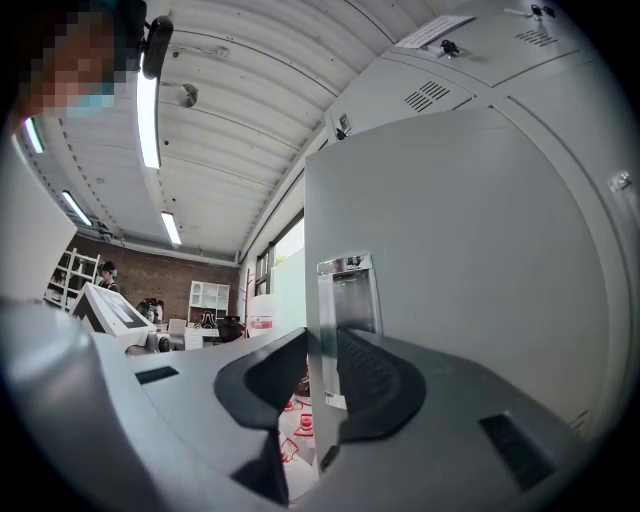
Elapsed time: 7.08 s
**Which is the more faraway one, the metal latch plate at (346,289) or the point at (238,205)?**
Looks like the point at (238,205).

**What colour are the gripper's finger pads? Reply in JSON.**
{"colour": "black"}

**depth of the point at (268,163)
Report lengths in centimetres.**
Depth: 166.2cm.

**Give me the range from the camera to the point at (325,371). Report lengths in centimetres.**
Somewhere near 10.1cm.

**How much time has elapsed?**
The elapsed time is 7.08 s.

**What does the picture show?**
A wide-angle view from a gripper with black-padded fingers at the edge of a grey cabinet door, in a room with a white ridged ceiling, strip lights and shelves in the background.

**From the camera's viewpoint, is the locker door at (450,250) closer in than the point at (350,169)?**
Yes.

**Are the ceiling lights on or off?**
Switched on

